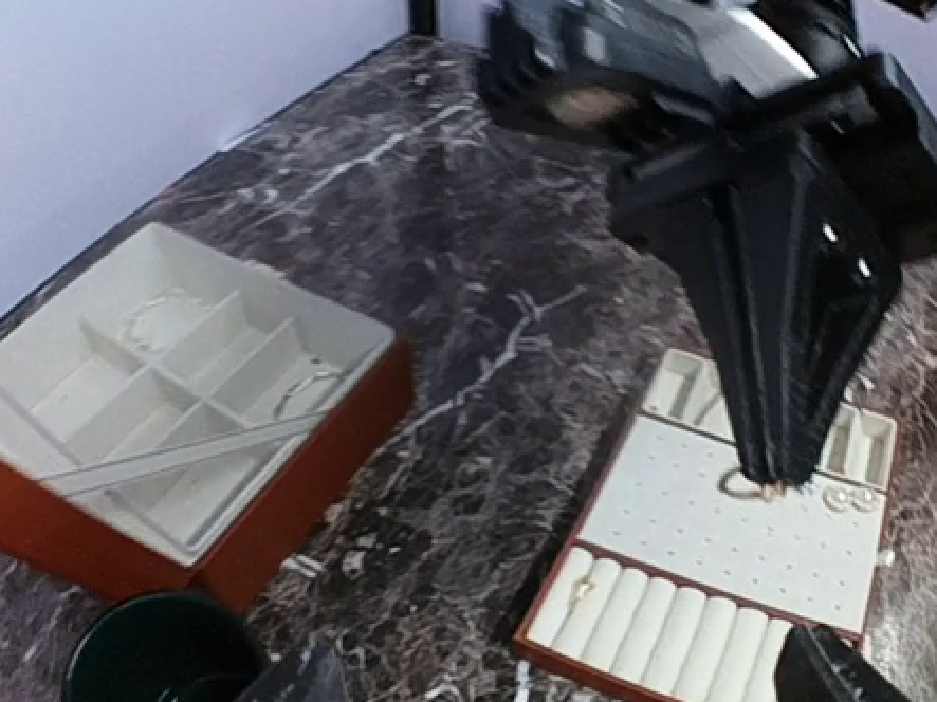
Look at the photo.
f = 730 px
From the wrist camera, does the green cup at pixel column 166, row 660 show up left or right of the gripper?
Relative to the end effector, the green cup at pixel column 166, row 660 falls on the left.
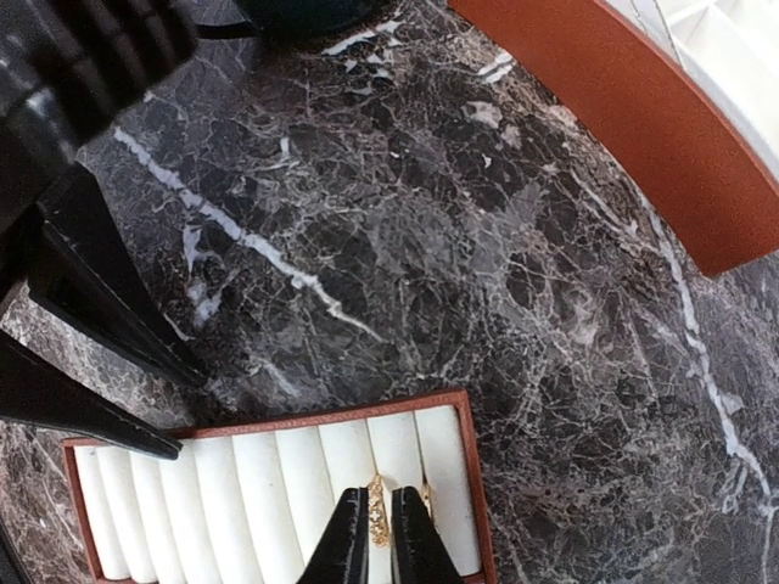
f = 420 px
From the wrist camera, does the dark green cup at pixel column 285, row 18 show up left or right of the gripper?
Relative to the end effector, the dark green cup at pixel column 285, row 18 falls on the left.
